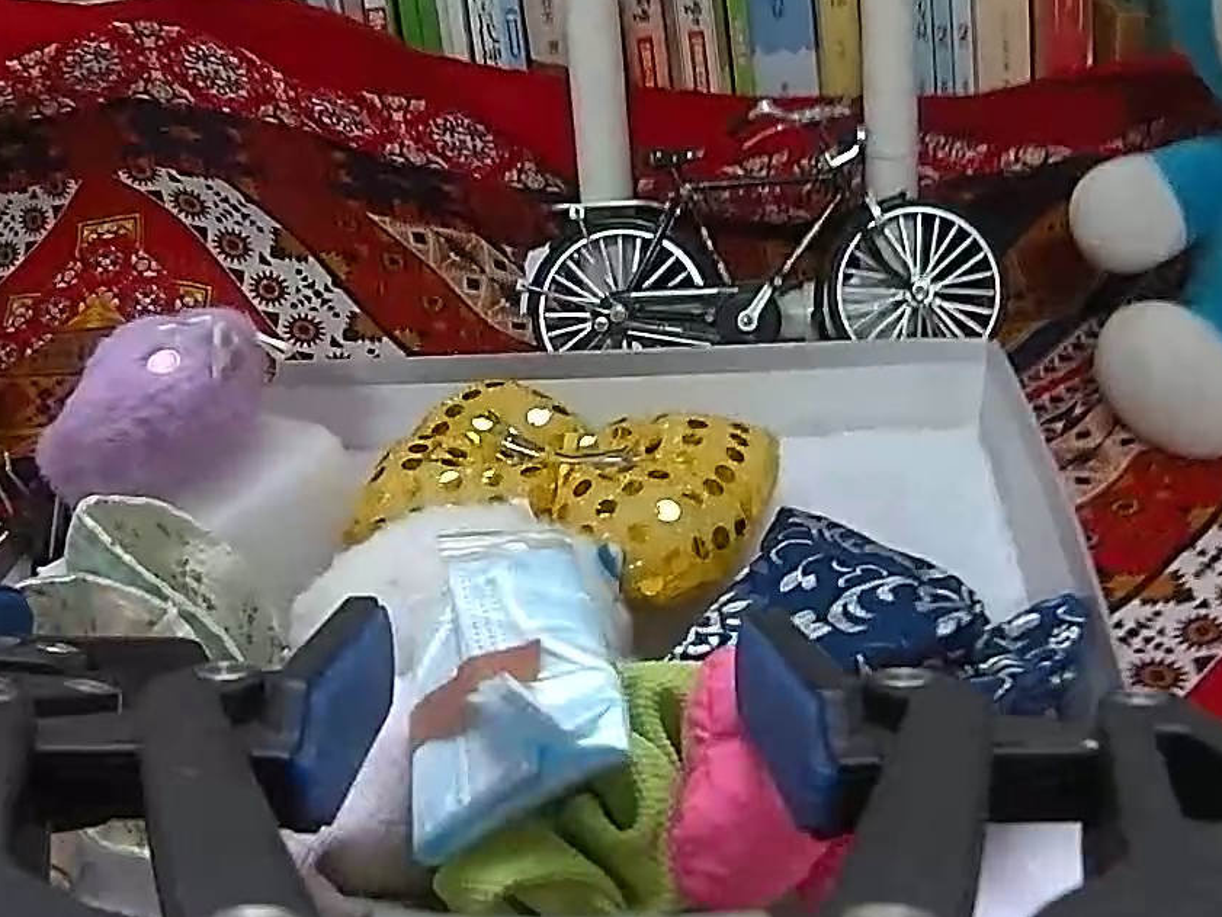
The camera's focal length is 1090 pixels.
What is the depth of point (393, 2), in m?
0.418
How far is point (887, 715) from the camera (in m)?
0.090
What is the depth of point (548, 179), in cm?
43.0
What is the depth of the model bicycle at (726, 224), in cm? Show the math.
Actual span ≈ 15.1 cm
Edge pixels: (561, 231), (964, 216)
Span in pixels = √((964 - 561)² + (231 - 216)²) = 403 px
Depth = focal length · actual span / span in pixels = 1090 · 15.1 / 403 = 40.8 cm
